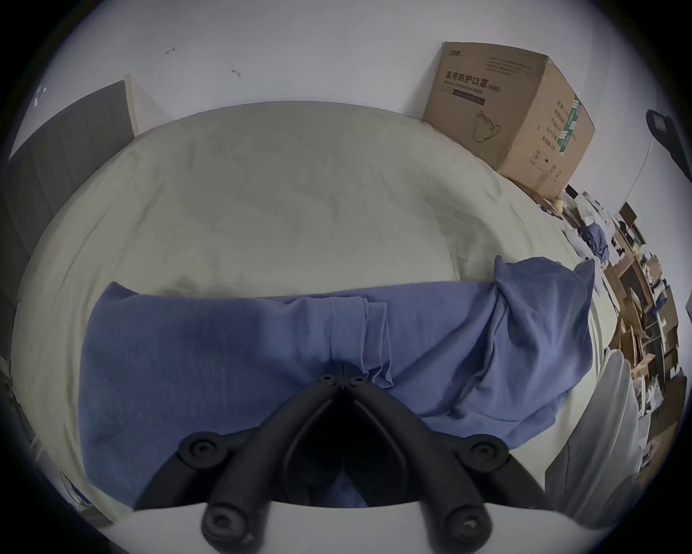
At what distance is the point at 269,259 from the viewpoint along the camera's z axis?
0.15 metres

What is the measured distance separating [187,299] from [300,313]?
8.0 centimetres

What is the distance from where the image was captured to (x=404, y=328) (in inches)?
5.26

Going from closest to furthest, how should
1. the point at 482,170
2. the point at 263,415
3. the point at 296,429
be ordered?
1. the point at 296,429
2. the point at 263,415
3. the point at 482,170

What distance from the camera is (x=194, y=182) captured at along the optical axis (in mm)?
197

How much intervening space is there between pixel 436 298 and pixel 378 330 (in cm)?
5.8

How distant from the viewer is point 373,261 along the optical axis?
0.538 feet

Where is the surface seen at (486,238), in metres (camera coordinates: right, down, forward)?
(0.178, -0.050, 0.220)

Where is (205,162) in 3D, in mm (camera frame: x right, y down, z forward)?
(-212, -175, 230)

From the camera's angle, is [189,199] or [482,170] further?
[482,170]

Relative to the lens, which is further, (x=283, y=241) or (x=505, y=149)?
(x=505, y=149)

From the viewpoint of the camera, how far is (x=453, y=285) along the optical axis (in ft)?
0.53

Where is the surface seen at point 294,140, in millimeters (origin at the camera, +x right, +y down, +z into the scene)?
(-92, -243, 302)

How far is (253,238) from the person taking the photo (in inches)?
6.20

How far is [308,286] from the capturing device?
0.464 feet

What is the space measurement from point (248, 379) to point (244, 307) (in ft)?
0.14

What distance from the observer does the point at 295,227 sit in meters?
0.17

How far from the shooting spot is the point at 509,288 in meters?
0.15

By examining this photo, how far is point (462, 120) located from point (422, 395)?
946mm

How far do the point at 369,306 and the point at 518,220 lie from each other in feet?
1.20

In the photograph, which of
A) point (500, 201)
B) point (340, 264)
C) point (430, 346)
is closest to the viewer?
point (430, 346)

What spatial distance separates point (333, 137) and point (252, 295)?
34.7 cm

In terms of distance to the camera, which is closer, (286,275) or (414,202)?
(286,275)
